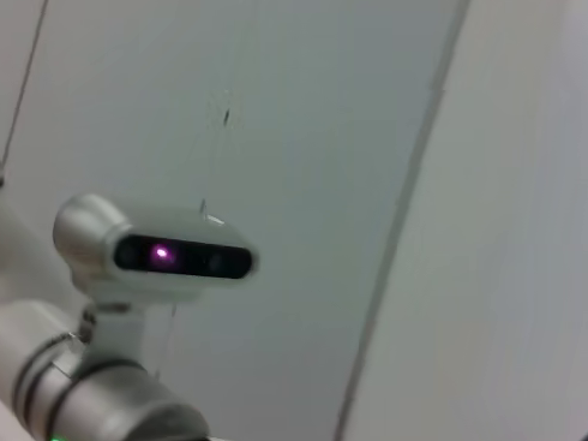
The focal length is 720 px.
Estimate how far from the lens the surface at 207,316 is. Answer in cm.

124.9 centimeters

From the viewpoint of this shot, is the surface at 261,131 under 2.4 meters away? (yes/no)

yes

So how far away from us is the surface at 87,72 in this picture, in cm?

124.4 centimeters

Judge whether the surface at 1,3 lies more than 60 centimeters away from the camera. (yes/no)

yes

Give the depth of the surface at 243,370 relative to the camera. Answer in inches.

49.2 inches

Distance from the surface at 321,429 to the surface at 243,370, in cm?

16.8 centimeters

